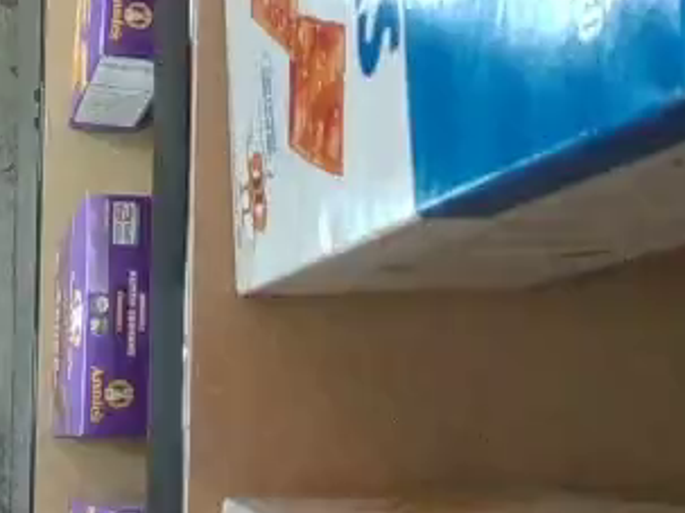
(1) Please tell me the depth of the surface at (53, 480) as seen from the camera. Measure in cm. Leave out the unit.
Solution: 95.3
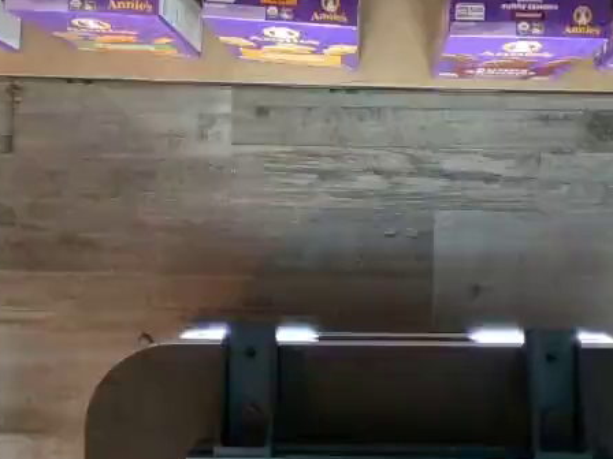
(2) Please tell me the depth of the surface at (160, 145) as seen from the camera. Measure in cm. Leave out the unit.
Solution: 101.7
